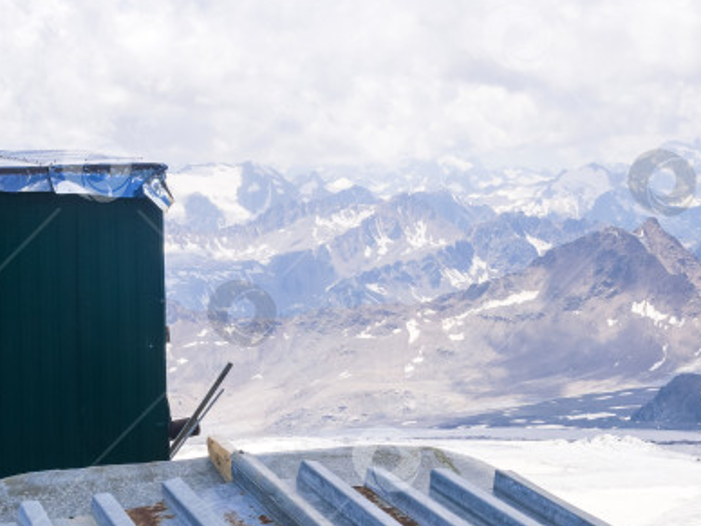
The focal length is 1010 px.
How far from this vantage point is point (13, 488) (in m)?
4.97

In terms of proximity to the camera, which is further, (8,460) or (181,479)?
(8,460)

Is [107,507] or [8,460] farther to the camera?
[8,460]

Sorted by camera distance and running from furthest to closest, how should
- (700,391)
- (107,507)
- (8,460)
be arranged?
(700,391) → (8,460) → (107,507)

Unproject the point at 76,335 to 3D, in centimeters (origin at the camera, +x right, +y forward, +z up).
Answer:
(-236, 924, -65)

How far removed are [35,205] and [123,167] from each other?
0.80m

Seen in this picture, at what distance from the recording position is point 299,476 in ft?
17.1

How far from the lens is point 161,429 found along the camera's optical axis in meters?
9.57

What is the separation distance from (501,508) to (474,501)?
0.20 m

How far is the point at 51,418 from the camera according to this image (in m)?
9.11

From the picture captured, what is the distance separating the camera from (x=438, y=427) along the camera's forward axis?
2631 inches

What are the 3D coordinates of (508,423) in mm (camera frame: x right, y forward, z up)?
(10864, 68414, -11076)

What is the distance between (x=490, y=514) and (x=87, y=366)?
18.0ft

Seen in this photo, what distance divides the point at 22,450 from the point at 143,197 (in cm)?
241

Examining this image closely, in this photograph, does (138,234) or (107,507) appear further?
(138,234)

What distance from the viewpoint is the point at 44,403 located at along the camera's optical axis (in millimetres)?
9108

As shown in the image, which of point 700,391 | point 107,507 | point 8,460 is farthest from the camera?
point 700,391

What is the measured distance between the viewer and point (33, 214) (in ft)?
29.8

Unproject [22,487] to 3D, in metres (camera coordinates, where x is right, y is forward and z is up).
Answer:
(-1.54, 4.98, -1.07)

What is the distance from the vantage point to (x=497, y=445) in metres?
41.5

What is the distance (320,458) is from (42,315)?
452 centimetres

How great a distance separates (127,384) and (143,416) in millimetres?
340

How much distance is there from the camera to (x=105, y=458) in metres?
9.26
